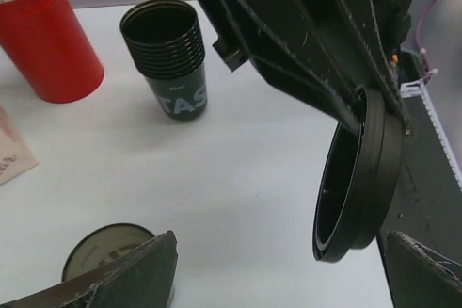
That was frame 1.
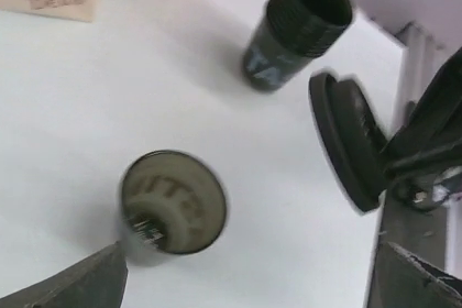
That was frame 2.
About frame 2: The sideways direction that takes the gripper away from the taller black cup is left.
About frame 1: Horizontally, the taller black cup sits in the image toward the left.
